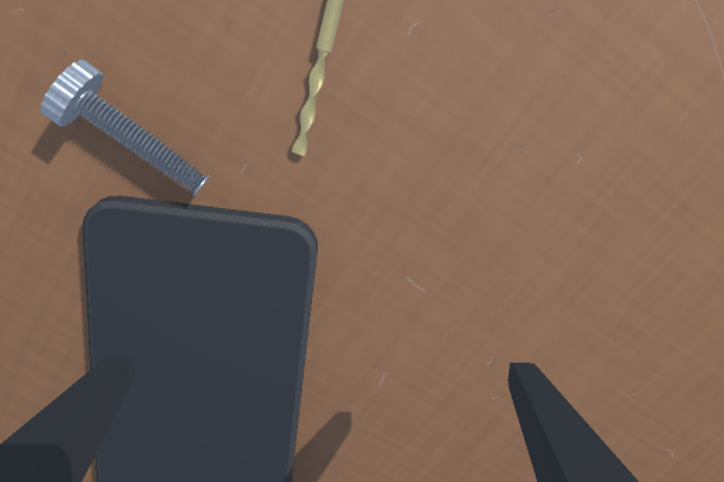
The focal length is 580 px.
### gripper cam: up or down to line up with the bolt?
up

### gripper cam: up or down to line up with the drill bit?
up

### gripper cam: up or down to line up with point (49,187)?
up

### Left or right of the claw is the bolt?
left

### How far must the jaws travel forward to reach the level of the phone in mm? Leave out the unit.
47

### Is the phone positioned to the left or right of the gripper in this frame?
left

